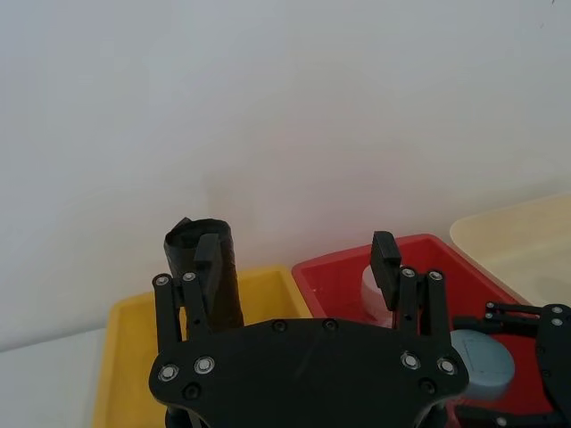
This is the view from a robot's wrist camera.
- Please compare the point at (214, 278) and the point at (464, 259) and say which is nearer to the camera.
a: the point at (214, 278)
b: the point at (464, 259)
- a
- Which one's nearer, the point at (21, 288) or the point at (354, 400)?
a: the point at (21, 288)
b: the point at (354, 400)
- b
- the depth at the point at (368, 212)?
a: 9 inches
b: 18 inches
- b
